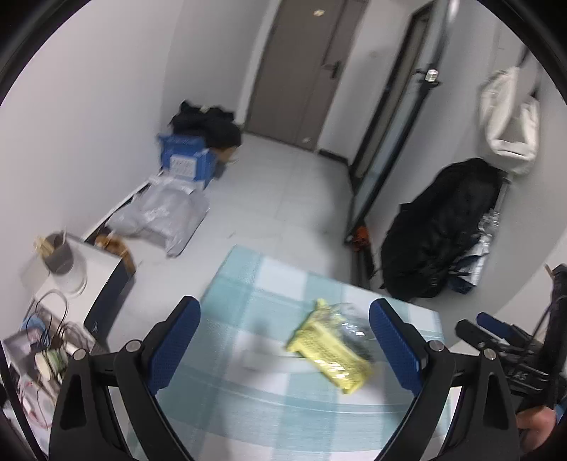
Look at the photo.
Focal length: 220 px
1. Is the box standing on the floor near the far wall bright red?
No, that box is blue.
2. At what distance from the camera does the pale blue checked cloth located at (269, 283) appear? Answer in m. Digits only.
0.314
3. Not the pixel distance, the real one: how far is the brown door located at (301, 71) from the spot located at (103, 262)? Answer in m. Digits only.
2.241
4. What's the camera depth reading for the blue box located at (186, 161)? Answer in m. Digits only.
1.022
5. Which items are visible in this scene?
Door, blue box, plastic bag, striped surface, green-and-yellow packet, dark hanging item, cables, gripper
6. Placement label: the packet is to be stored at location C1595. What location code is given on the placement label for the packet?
The location code given for the packet is C1595.
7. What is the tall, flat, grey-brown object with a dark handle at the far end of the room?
It is a closed door.
